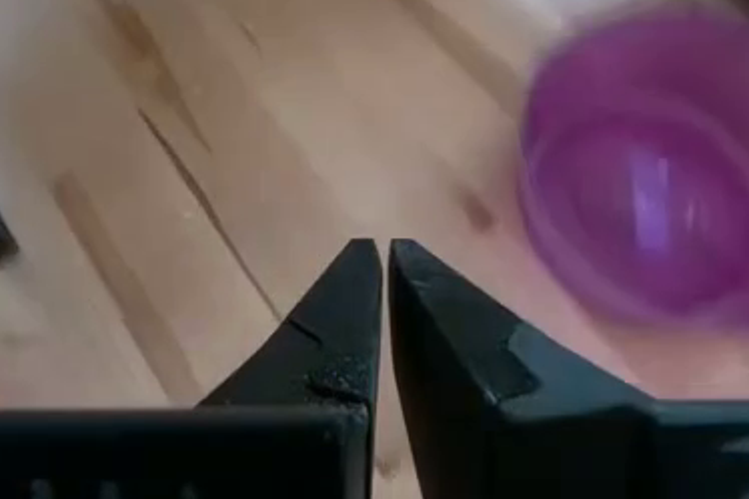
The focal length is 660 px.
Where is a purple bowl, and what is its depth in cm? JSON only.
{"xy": [711, 195], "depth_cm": 24.4}
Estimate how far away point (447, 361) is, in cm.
7.3
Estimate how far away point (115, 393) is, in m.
0.216
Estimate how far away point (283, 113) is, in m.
0.264
